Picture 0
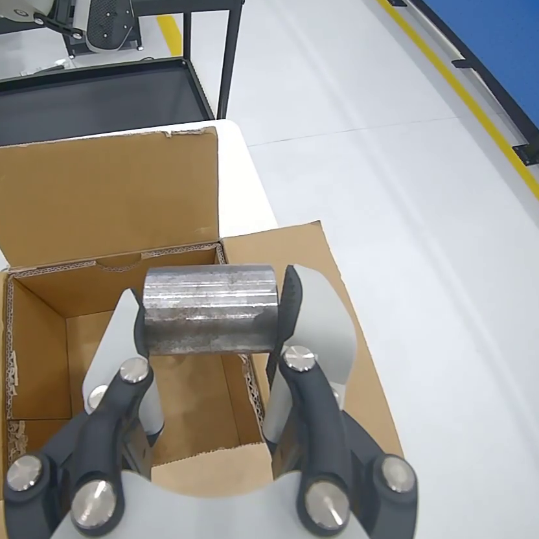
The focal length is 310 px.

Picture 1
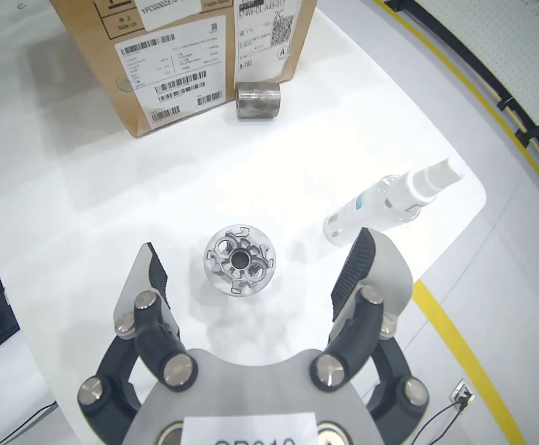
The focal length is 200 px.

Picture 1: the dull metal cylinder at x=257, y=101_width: 5.4 cm.
